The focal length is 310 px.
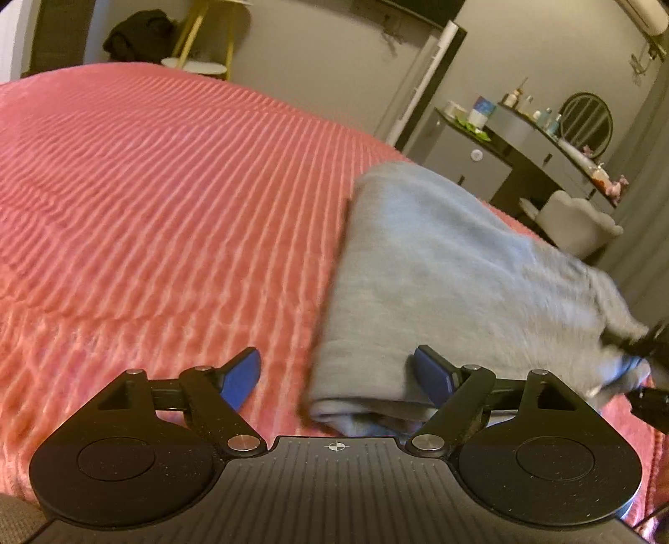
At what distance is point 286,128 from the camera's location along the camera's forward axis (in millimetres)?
408

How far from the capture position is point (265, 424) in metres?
0.147

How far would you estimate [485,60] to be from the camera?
4.014ft

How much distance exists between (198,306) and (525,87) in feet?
6.247

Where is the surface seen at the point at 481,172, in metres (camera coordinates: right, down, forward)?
(0.681, -0.516, 1.307)

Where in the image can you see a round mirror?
(587, 124)

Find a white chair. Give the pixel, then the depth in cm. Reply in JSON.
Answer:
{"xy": [581, 222], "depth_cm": 109.0}

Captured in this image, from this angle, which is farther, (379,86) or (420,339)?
(379,86)

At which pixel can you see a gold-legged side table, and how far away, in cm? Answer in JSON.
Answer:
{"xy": [197, 63], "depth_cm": 134.0}

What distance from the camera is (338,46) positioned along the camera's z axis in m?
1.416

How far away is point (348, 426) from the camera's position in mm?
138

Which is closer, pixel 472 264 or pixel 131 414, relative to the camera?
pixel 131 414

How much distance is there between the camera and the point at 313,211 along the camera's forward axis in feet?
0.967

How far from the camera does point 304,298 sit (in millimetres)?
216

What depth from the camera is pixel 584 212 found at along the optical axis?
1059 mm

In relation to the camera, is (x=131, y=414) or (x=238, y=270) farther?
(x=238, y=270)

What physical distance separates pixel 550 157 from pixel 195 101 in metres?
1.512

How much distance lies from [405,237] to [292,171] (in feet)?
0.614

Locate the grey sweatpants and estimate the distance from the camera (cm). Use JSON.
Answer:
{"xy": [439, 268], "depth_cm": 19.5}

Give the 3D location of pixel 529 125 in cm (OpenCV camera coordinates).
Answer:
(89.5, -72.9, 112.5)

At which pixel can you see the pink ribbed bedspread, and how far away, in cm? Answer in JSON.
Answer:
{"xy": [167, 201], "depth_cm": 22.3}

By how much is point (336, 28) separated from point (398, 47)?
0.370 m
